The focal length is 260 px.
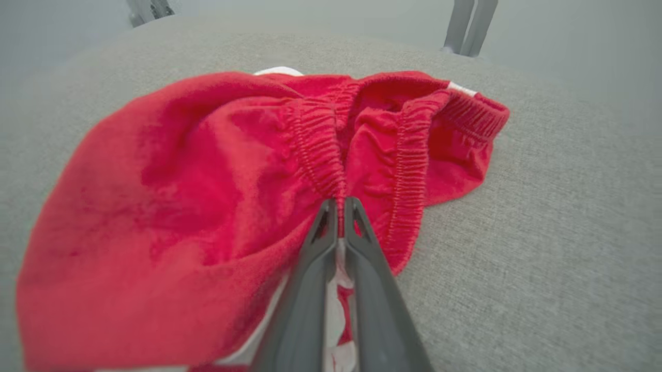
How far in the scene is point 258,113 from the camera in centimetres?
14.0

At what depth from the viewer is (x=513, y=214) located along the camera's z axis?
0.145 metres

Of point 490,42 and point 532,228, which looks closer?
point 532,228

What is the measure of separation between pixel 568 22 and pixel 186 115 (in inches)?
23.79

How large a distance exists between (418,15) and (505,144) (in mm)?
492

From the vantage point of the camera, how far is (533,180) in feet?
0.520

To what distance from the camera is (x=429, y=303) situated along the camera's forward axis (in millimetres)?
121

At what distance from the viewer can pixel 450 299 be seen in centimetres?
12.2

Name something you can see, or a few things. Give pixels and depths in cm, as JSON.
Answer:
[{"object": "gathered elastic waistband", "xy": [315, 150], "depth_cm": 12.7}]

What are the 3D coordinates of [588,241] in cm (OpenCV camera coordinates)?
(13.9, 3.0, 13.3)

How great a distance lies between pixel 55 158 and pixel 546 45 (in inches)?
28.19

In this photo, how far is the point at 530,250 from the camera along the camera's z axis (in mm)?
132

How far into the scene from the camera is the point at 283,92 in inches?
6.20

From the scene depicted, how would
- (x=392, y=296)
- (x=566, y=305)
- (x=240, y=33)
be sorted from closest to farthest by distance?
(x=392, y=296), (x=566, y=305), (x=240, y=33)

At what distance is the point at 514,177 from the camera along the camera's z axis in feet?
0.527

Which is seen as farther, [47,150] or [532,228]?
[47,150]

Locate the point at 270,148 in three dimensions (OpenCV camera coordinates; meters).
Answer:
(-0.032, -0.020, 0.134)

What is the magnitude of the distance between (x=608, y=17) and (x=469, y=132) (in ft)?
1.610
